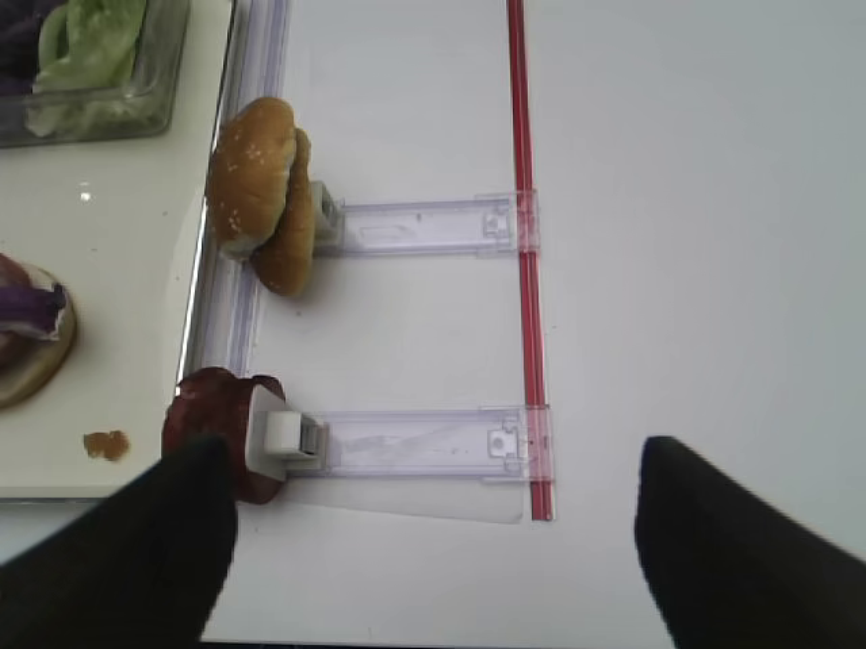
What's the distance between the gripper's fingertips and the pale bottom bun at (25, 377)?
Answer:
33.0 cm
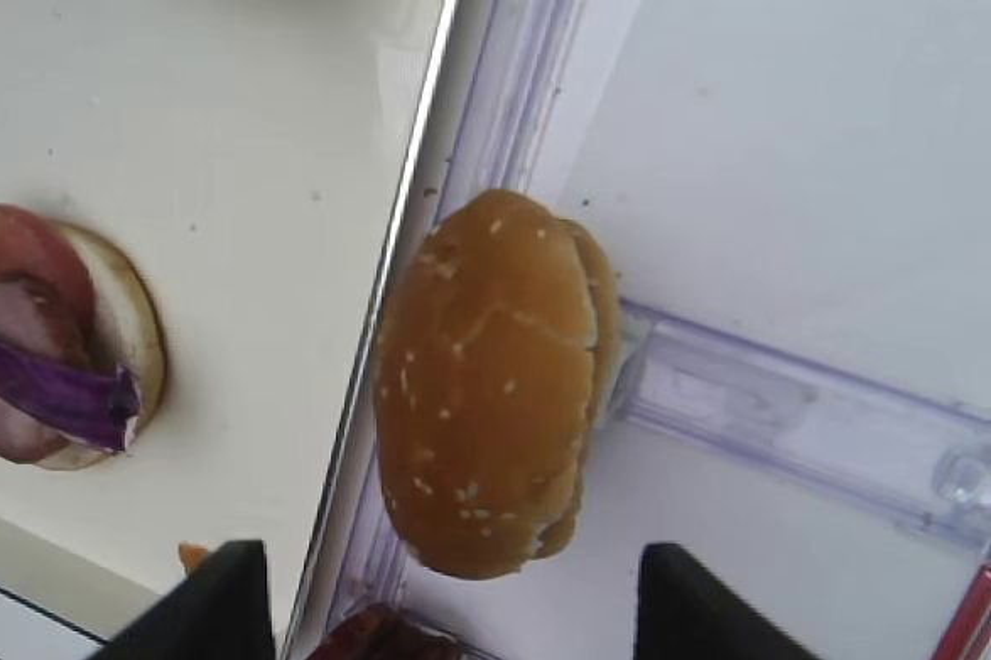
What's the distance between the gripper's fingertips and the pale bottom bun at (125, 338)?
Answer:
19.9 cm
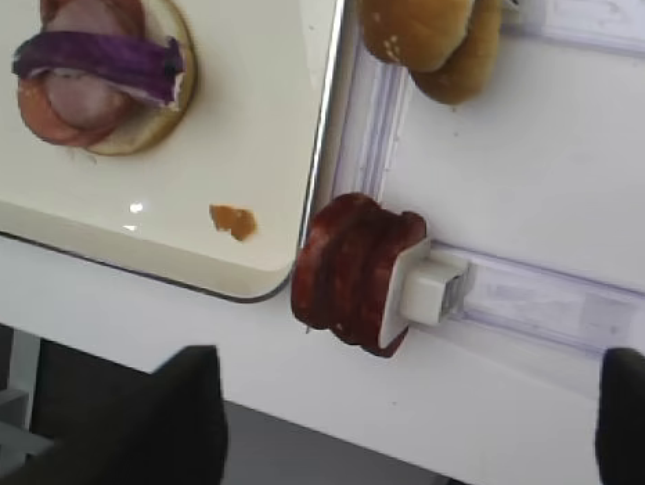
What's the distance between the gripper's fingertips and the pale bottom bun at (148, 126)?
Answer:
25.6 cm
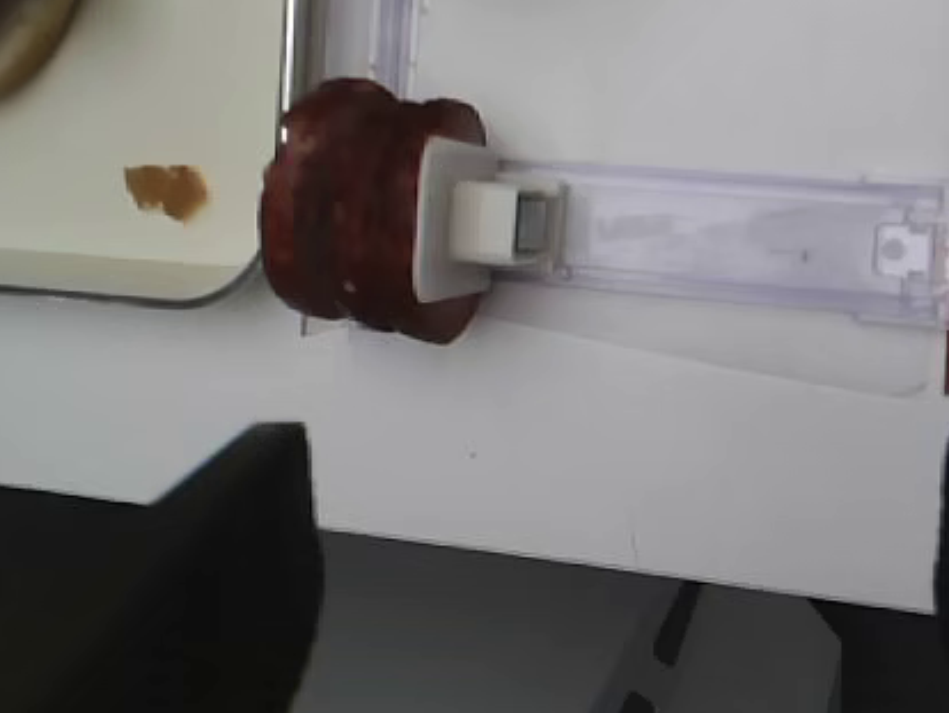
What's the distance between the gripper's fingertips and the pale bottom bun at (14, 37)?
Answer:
28.4 cm
